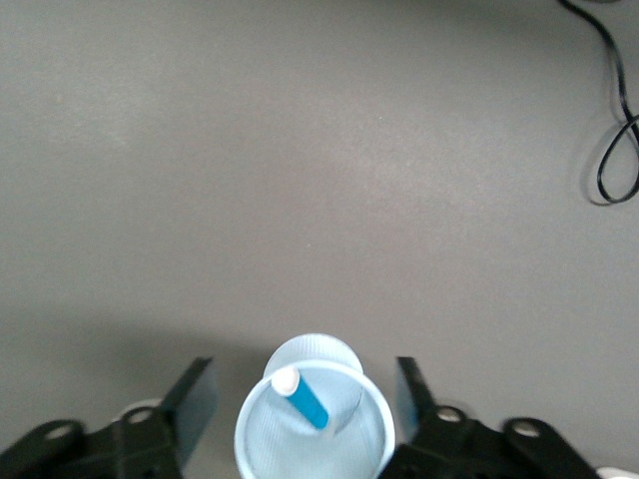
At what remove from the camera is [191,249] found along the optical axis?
30.9cm

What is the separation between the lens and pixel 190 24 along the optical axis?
0.314 meters

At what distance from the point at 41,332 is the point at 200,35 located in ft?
0.885

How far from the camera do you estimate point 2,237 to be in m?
0.302

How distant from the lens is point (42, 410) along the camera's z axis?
29.9 centimetres

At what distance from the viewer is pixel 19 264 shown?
0.990ft

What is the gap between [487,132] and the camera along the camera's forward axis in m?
0.324

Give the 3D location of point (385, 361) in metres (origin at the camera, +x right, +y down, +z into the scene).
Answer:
(0.052, 0.098, 0.314)

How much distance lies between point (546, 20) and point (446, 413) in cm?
36.2

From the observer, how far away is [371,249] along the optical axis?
1.037 ft

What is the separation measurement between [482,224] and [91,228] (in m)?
0.318

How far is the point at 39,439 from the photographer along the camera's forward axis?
99 mm

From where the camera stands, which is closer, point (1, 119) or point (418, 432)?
point (418, 432)

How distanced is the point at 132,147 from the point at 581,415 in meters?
0.432

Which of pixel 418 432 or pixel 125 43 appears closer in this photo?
pixel 418 432

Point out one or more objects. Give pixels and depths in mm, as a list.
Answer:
- pale blue tumbler [374, 443]: 243 mm

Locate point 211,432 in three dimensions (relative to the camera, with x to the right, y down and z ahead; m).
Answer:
(-0.088, 0.153, 0.305)

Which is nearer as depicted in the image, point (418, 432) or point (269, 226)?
point (418, 432)
